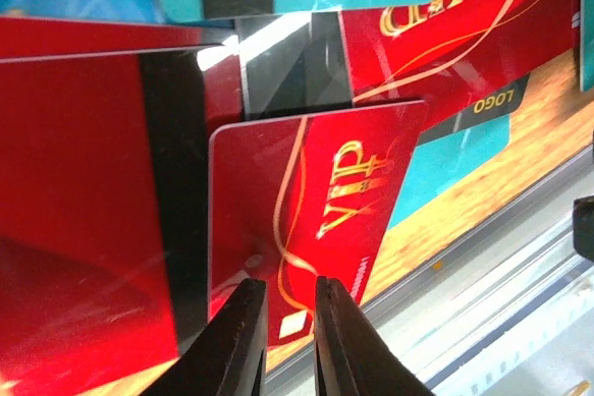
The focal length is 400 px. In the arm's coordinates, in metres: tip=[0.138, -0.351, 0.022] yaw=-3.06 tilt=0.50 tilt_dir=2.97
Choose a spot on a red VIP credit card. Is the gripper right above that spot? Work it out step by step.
Red VIP credit card: at (306, 186)
Going straight down, the gripper lands at: (272, 269)
Error right in the image ≈ 0.009 m
Error up in the image ≈ 0.025 m
Image right, in the arm's axes = (cos(yaw), sin(yaw)) = (cos(-3.06), sin(-3.06)) = (-0.997, -0.082)
Image up, in the arm's axes = (-sin(yaw), cos(yaw)) = (0.082, -0.997)
Move = error right · image right + error up · image up = 0.009 · (-0.997, -0.082) + 0.025 · (0.082, -0.997) = (-0.007, -0.026) m
Goal = tip + move = (0.138, -0.351) + (-0.007, -0.026) = (0.131, -0.377) m
Length of the move = √((-0.007)² + (-0.026)²) = 0.027 m
Lined up (within 0.02 m)? 0.027 ≥ 0.02, so no
